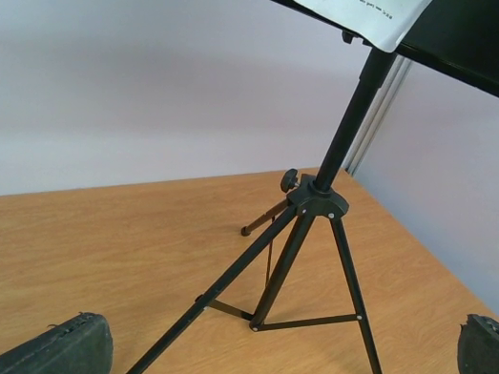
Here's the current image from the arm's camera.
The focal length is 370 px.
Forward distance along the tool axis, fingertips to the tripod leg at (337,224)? 0.270 m.
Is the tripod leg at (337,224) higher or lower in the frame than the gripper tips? Higher.
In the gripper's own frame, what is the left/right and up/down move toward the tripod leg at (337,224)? Right 0.052 m, then down 0.117 m.
